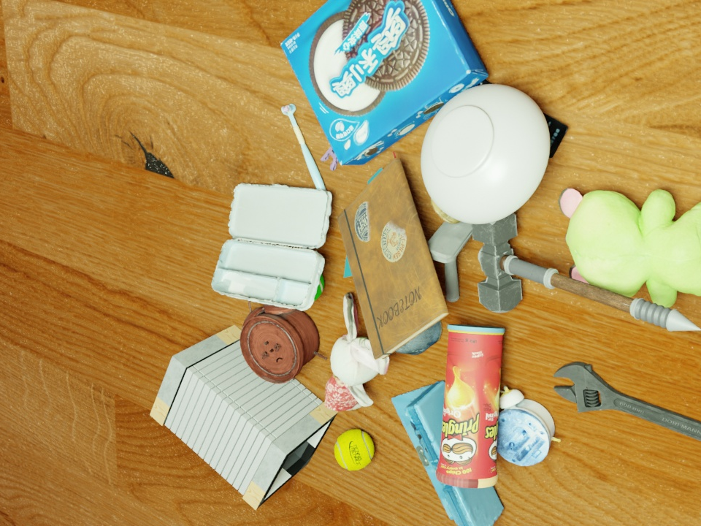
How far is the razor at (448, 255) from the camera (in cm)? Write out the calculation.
Edge pixels: (463, 222), (448, 301)
Real span parallel to the image plane ~ 11.3 cm
Span in the image = sqrt((463 - 448)**2 + (301 - 222)**2) = 80 px
Focal length ~ 670 px
Depth = focal length * real span / span in the image = 670 * 11.3 / 80 = 94.6 cm
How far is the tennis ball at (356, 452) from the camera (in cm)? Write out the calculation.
Edge pixels: (353, 428), (353, 470)
Real span parallel to the image plane ~ 7.0 cm
Span in the image = 470 - 428 = 42 px
Depth = focal length * real span / span in the image = 670 * 7.0 / 42 = 111.7 cm
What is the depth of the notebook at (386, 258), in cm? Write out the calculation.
Edge pixels: (366, 186), (413, 338)
Real span parallel to the image plane ~ 22.3 cm
Span in the image = sqrt((413 - 366)**2 + (338 - 186)**2) = 159 px
Depth = focal length * real span / span in the image = 670 * 22.3 / 159 = 94.0 cm
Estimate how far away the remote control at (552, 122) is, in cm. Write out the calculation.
Edge pixels: (484, 80), (555, 154)
Real span parallel to the image plane ~ 13.1 cm
Span in the image = sqrt((555 - 484)**2 + (154 - 80)**2) = 103 px
Depth = focal length * real span / span in the image = 670 * 13.1 / 103 = 85.2 cm
